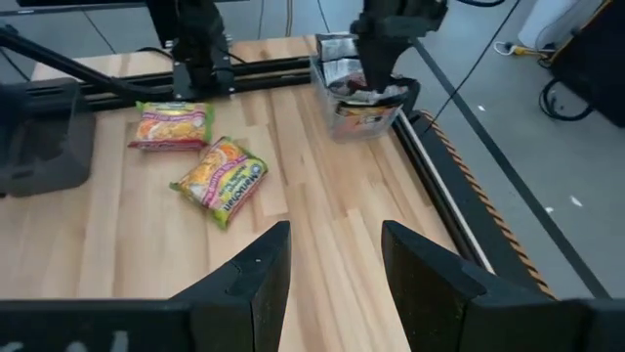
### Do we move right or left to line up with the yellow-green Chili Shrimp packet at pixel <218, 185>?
Left

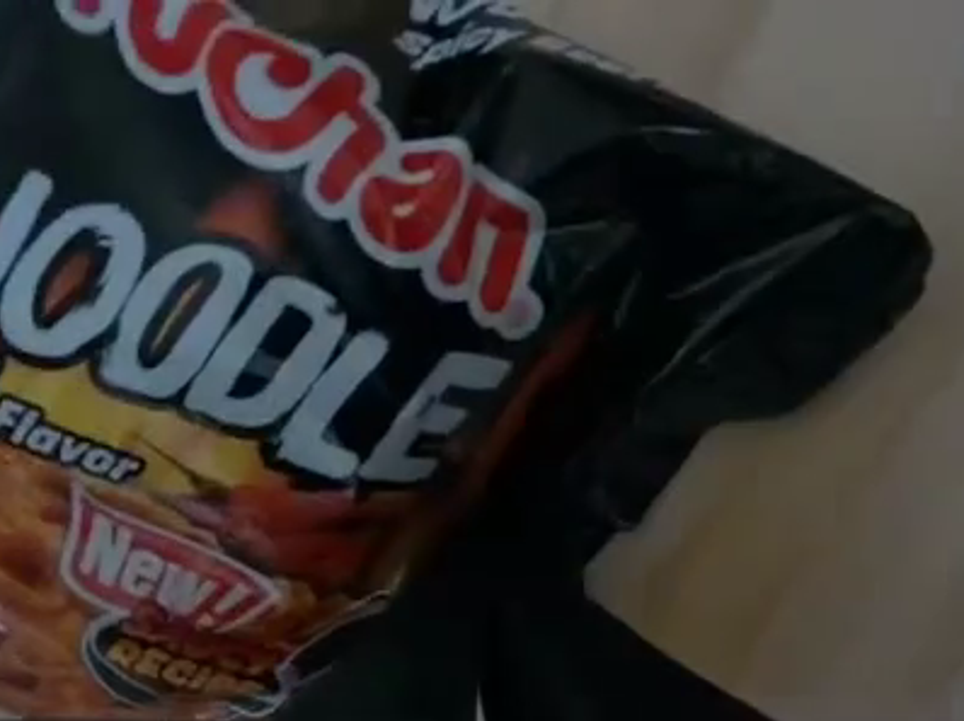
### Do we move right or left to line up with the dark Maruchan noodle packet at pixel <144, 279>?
Left

